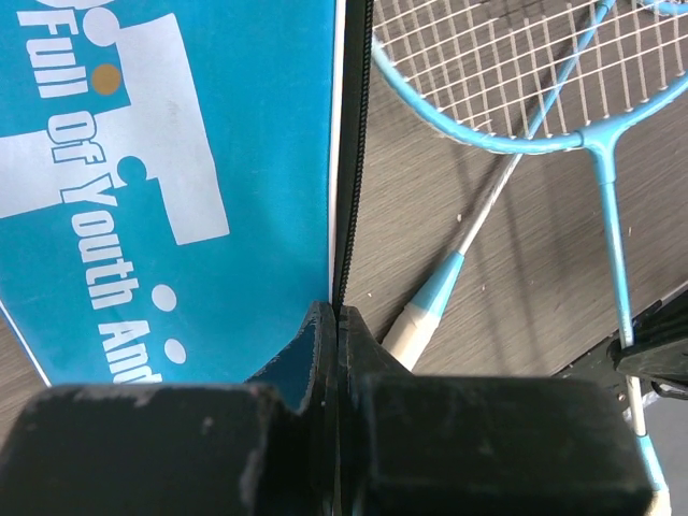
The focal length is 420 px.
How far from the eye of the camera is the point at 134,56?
14.0cm

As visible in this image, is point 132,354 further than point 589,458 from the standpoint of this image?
Yes

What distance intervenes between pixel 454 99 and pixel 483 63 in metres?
0.029

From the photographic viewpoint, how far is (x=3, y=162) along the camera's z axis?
0.146m

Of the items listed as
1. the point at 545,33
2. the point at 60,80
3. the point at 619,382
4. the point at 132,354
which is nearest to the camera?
the point at 60,80

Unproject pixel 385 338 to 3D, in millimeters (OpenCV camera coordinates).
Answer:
(27, 51, 279)

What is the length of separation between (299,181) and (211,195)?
33 millimetres

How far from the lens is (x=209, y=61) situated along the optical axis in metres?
0.141

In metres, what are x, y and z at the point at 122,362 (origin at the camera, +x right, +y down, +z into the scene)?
(-0.093, 0.043, 0.174)

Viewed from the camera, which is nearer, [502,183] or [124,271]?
[124,271]

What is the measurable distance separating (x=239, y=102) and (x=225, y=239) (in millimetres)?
50

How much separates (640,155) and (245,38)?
0.339 m

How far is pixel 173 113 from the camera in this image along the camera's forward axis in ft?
0.477

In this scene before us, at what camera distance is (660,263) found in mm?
396

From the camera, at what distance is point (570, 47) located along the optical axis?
28.0cm

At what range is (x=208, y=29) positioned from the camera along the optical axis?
0.138 metres

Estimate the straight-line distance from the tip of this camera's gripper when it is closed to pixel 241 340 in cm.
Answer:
5.0

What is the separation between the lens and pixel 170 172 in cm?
15.1

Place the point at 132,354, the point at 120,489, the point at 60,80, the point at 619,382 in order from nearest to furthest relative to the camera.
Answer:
the point at 120,489
the point at 60,80
the point at 132,354
the point at 619,382

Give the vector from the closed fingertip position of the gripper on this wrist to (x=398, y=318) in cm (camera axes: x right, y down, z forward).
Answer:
(3.9, 2.1, 13.2)

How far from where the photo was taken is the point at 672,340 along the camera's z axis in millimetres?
240

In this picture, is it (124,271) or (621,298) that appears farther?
(621,298)

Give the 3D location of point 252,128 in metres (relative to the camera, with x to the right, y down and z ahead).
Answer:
(-0.033, -0.047, 0.149)

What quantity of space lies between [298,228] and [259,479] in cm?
13.3

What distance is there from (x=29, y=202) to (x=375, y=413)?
16.8cm

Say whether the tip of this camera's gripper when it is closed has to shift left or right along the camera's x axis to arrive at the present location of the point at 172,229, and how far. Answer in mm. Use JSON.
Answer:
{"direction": "left", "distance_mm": 61}

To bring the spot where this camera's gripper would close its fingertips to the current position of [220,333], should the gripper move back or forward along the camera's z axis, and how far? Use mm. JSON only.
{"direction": "forward", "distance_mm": 25}
